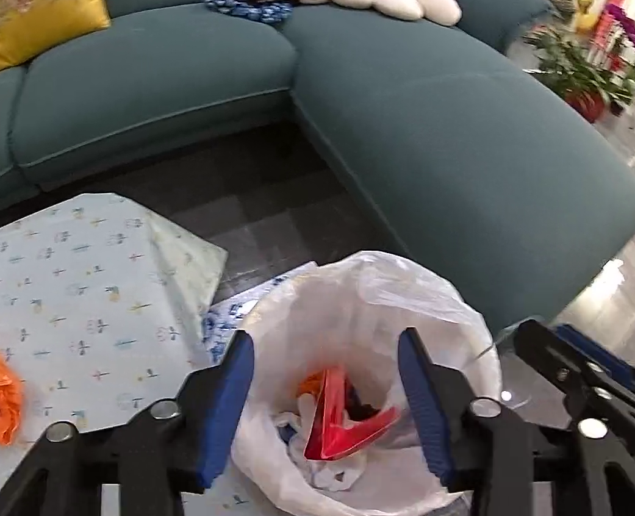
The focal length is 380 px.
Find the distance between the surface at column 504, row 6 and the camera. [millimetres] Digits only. 984
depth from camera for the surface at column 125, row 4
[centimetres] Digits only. 84.9
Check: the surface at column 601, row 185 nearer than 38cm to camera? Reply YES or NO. NO
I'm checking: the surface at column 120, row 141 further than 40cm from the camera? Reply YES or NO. YES
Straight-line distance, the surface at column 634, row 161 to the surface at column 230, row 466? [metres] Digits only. 2.920
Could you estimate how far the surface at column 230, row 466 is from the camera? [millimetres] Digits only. 272
